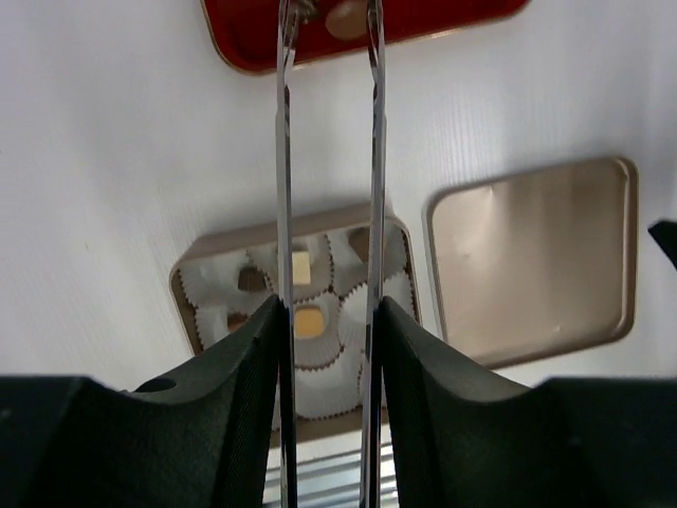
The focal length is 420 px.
Compared with the left side of the image, does the right side show more or less of the lid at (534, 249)?
A) less
B) more

B

Scanning sideways across the image, starting from which edge, left or right, would the lid turn up later?
A) left
B) right

A

